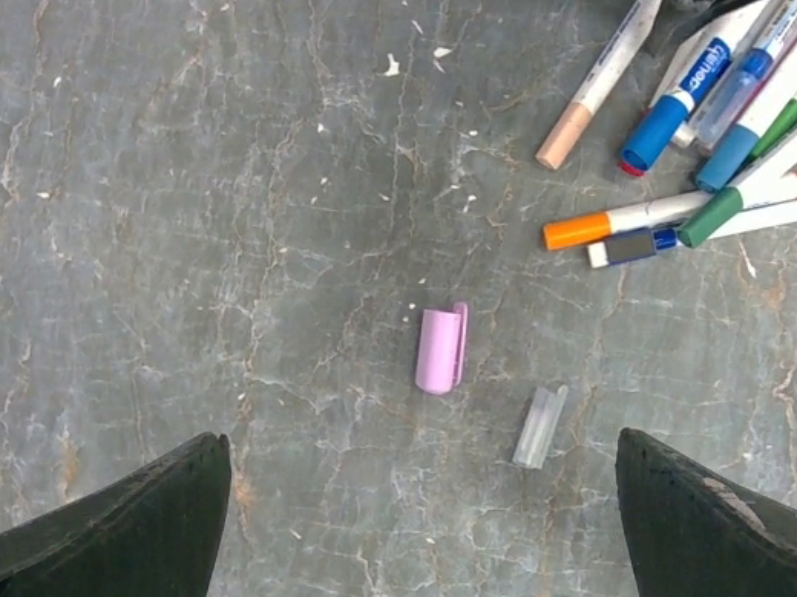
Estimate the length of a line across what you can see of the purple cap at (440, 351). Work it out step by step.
Physical size ≈ 4.0 cm
Opposite edges: (436, 394), (445, 310)
Apparent size = √((445 − 436)² + (394 − 310)²) = 84 px
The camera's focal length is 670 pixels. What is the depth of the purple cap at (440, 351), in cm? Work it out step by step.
Depth = focal length × physical size / apparent size = 670 × 4.0 / 84 = 31.9 cm
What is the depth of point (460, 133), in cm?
32.4
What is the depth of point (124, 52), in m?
0.34
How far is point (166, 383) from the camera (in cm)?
35.3
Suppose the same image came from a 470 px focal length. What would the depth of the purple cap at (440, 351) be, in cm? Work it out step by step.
Depth = focal length × physical size / apparent size = 470 × 4.0 / 84 = 22.4 cm
